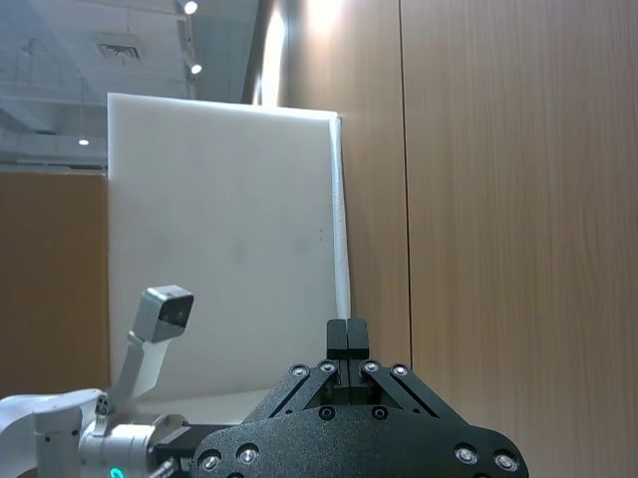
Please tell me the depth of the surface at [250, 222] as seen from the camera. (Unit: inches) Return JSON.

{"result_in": 35.6}

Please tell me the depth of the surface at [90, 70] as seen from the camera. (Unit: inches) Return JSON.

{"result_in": 117.8}

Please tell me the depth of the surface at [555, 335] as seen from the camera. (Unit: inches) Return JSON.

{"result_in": 14.4}

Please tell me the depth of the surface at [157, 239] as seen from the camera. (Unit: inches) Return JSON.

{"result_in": 33.2}

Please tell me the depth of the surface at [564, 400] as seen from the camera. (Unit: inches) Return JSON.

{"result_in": 14.1}

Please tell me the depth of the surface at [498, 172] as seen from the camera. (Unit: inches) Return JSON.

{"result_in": 17.0}

